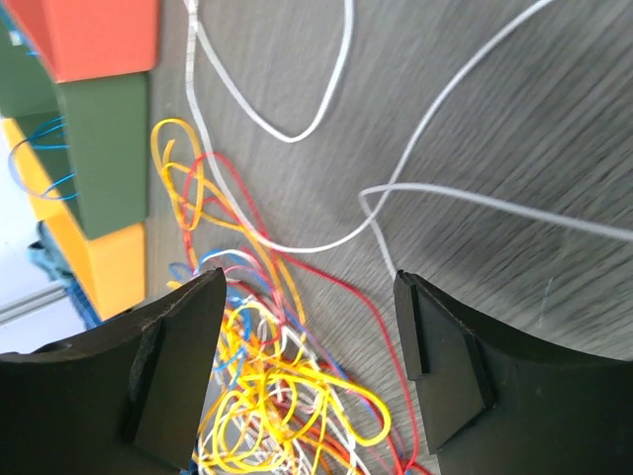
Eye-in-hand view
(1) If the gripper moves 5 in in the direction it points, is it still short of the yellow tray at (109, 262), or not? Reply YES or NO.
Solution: YES
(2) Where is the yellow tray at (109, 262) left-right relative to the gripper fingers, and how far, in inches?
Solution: My estimate is 8.7 in left.
